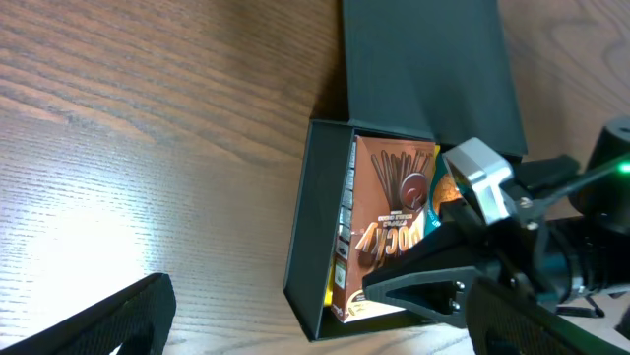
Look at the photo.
- To get my fingers lined up with the box at (431,89), which way and how far do I move sideways in cm? Leave out the unit. Positive means left.
= -9.8
- From the camera, how far is the box at (431,89) in cm? Leave out the unit.
= 27.4
- Please report the up or down distance, in the wrist camera image, between the gripper's pointing line and the box at (431,89). I need it in cm. Leave out the unit. Use signs: + is down.
= -2.0
